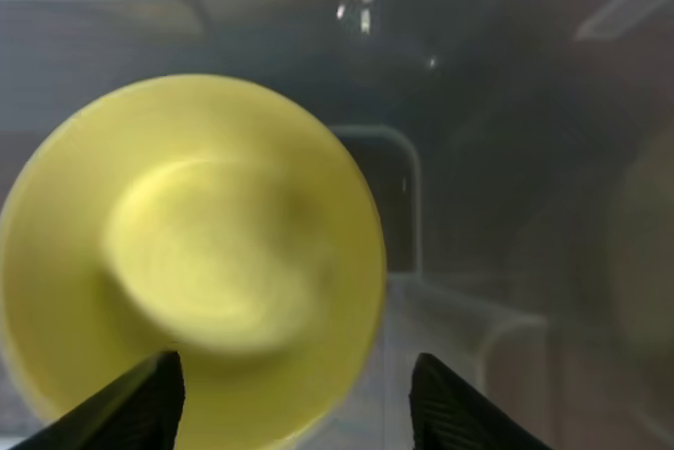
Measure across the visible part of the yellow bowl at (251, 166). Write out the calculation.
Physical size ≈ 11.7 cm
Edges: (7, 200), (372, 333)
Size in pixels = √((372 − 7)² + (333 − 200)²) = 388 px
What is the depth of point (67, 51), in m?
0.212
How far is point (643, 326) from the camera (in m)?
0.192
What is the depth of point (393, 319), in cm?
19.6
